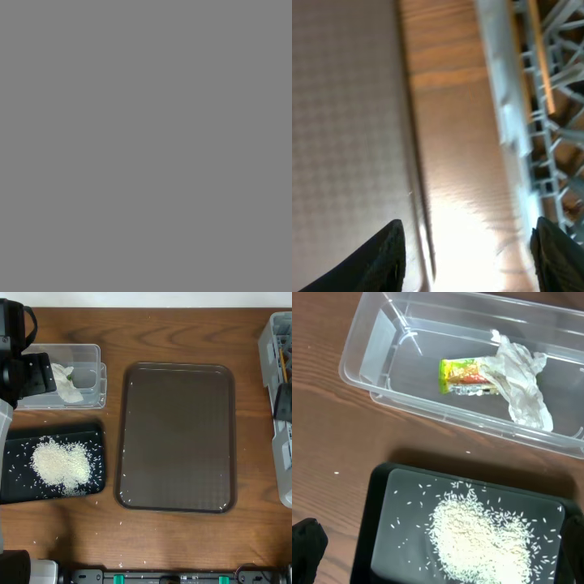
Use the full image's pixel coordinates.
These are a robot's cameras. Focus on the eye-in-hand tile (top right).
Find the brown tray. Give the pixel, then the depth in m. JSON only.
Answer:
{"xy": [297, 121], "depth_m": 0.322}

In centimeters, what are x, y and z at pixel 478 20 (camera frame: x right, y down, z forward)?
(4.5, -13.6, 28.0)

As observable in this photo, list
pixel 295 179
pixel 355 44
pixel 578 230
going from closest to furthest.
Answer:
1. pixel 578 230
2. pixel 355 44
3. pixel 295 179

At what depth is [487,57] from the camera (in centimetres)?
28.3

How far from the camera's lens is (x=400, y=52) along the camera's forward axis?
0.296 m

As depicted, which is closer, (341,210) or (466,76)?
(466,76)

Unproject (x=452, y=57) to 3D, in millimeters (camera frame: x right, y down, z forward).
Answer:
(16, -97, 289)

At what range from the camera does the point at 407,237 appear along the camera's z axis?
0.316 metres

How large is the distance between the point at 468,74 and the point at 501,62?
3.07 inches

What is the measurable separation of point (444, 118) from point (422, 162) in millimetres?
57

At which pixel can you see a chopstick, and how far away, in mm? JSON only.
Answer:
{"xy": [542, 56], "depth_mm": 249}

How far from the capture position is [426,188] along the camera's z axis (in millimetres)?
308

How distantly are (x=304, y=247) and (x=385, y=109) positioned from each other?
0.646ft

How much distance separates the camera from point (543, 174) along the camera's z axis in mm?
273

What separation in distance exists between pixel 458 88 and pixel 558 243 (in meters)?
0.236

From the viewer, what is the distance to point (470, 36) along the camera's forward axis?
0.932ft

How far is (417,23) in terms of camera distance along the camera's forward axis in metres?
0.291

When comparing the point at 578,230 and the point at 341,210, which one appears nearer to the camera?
the point at 578,230

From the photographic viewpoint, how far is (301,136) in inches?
12.73
